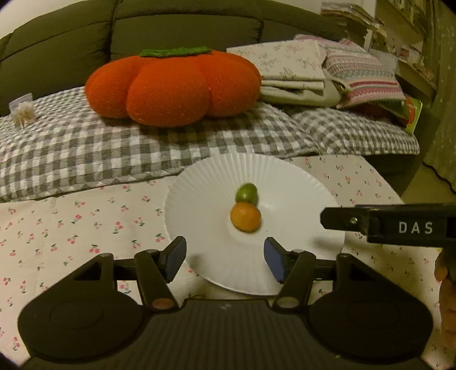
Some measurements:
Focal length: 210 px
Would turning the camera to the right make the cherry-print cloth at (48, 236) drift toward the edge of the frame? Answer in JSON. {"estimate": "yes"}
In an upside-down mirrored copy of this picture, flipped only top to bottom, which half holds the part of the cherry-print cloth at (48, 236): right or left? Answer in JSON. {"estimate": "left"}
